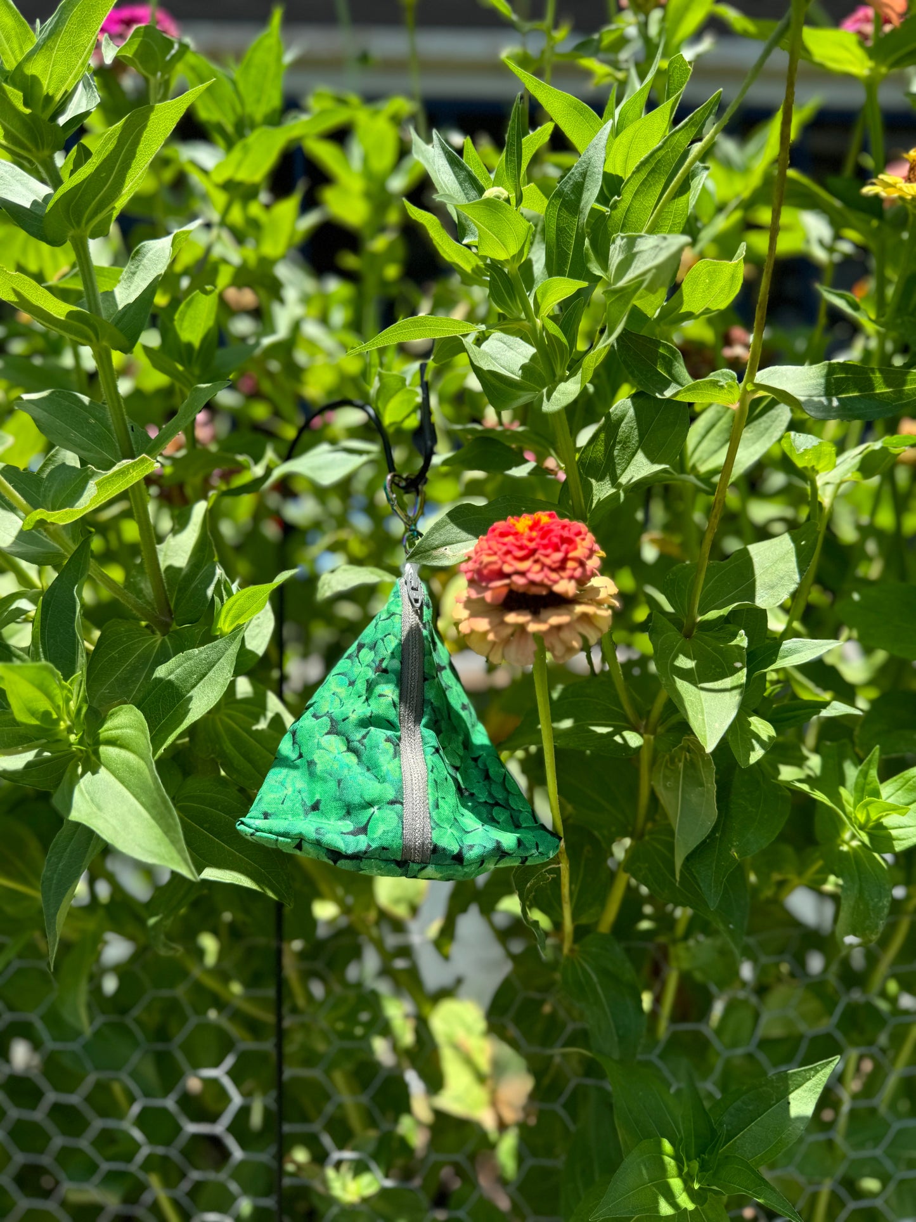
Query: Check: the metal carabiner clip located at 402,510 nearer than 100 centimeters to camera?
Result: Yes
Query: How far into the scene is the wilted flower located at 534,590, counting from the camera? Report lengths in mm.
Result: 591 millimeters
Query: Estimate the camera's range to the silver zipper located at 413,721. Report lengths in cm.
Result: 66.9 centimeters
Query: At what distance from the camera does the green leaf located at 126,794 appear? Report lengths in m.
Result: 0.618 meters
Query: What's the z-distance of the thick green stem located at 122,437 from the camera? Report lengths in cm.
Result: 70.5 centimeters
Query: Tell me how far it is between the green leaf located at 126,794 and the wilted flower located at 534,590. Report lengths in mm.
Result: 171 millimeters
